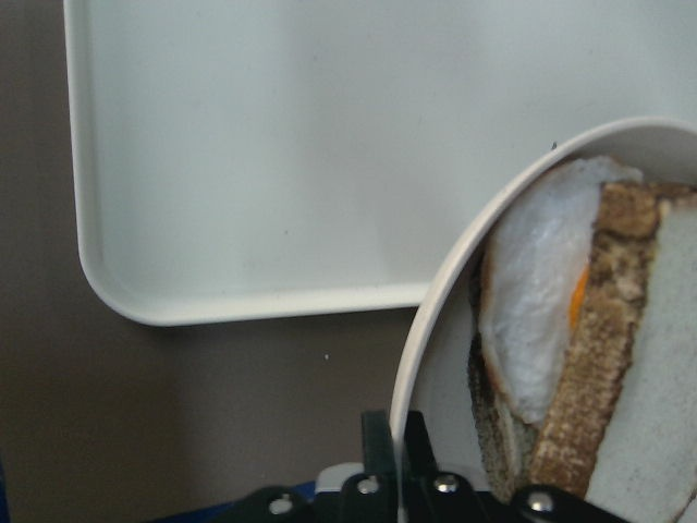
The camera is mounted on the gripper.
**What's the range from the camera to the spot at column 400, row 293, in inches?**
10.3

**How far away does the spot at column 169, row 210 sit from the point where this was shot, in inches?**
8.8

**quick q: the spot at column 188, row 485 under 19 in from the cam? (Y/N)**
Y

**Given the spot at column 280, row 327 and the spot at column 485, row 439, return the one farther from the camera.**
spot at column 280, row 327

